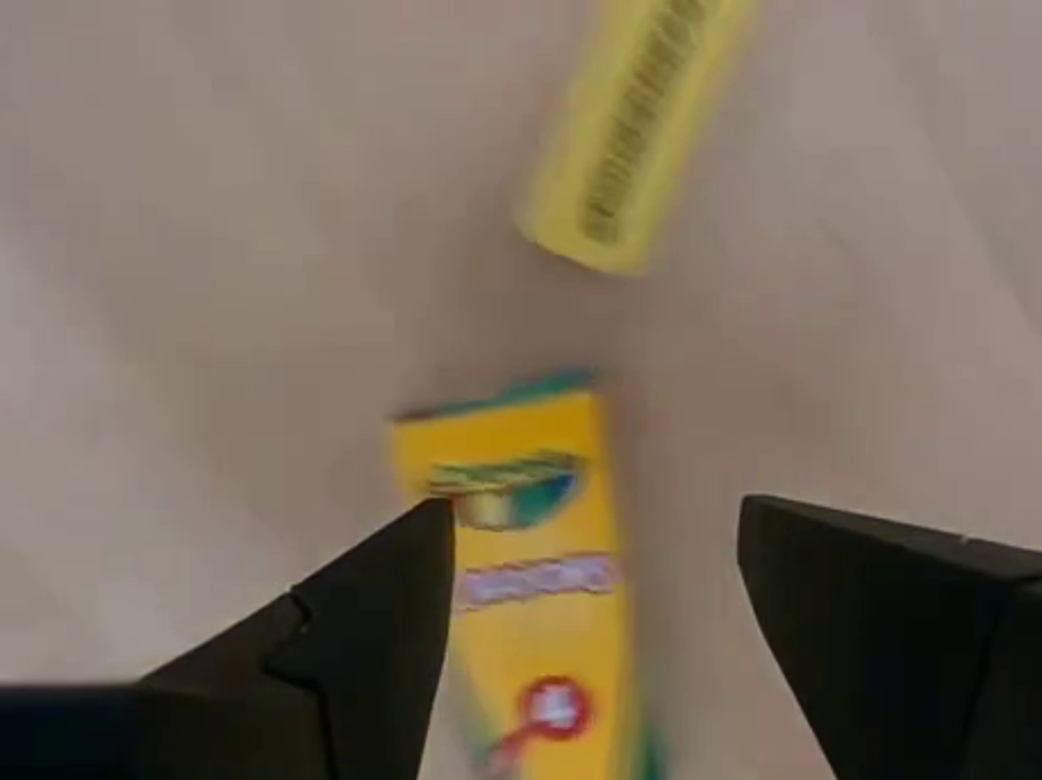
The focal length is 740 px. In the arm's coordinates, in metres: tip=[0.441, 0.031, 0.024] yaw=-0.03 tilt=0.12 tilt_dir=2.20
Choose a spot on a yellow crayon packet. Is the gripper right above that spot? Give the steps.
Yellow crayon packet: at (519, 594)
Going straight down, the gripper lands at: (608, 485)
Error right in the picture ~ -0.014 m
Error up in the picture ~ -0.020 m
Picture right, in the arm's axes = (cos(yaw), sin(yaw)) = (cos(-0.03), sin(-0.03)) = (1.000, -0.030)
Picture up, in the arm's axes = (-sin(yaw), cos(yaw)) = (0.030, 1.000)
Move = error right * picture right + error up * picture up = -0.014 * (1.000, -0.030) + (-0.020) * (0.030, 1.000) = (-0.015, -0.020) m
Target = tip + move = (0.441, 0.031) + (-0.015, -0.020) = (0.426, 0.011) m
Length of the move = sqrt((-0.015)**2 + (-0.020)**2) = 0.025 m
Lined up (within 0.02 m)? 0.025 >= 0.02, so no
